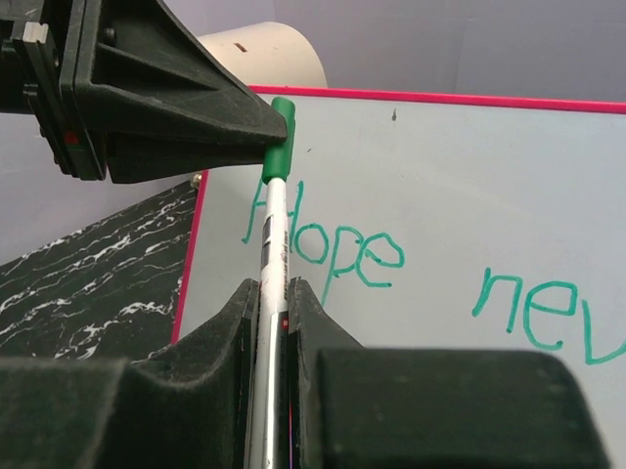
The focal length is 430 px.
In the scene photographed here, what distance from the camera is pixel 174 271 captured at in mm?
566

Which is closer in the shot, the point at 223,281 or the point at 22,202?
the point at 223,281

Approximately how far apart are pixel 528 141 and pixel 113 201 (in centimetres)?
68.7

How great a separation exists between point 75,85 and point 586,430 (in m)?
0.164

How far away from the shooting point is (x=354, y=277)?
0.279m

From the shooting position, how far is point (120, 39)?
0.170 metres

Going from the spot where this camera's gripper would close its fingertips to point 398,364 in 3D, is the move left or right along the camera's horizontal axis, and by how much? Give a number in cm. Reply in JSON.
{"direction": "right", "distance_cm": 2.0}

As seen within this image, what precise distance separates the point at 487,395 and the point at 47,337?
0.568 metres

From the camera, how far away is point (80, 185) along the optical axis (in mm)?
693

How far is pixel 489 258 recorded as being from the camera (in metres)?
0.249

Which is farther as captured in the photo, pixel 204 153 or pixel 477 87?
pixel 477 87

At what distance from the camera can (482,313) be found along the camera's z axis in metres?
0.248

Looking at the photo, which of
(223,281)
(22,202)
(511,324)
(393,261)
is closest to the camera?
(511,324)

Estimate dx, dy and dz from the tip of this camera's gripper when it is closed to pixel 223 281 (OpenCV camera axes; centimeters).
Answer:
(-5.4, 1.7, 16.9)

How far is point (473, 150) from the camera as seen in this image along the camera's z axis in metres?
0.255

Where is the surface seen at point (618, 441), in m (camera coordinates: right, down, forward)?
(0.157, 0.106, 0.220)

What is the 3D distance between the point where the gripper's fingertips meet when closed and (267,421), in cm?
5.5

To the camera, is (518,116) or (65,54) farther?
(518,116)

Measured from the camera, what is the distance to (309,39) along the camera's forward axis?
31.68 inches

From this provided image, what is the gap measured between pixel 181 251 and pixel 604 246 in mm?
507

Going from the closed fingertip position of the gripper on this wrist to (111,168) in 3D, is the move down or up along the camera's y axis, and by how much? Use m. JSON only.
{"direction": "up", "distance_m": 0.048}

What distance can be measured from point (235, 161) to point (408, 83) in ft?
1.920

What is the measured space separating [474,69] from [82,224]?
26.55 inches

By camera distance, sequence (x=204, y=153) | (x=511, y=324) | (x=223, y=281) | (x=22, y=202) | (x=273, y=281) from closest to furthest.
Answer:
1. (x=273, y=281)
2. (x=204, y=153)
3. (x=511, y=324)
4. (x=223, y=281)
5. (x=22, y=202)

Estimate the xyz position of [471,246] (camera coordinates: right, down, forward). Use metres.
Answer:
(0.093, 0.007, 0.253)

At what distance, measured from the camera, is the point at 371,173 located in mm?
278

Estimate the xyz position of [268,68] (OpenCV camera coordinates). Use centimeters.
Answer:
(-5.8, -21.6, 55.2)
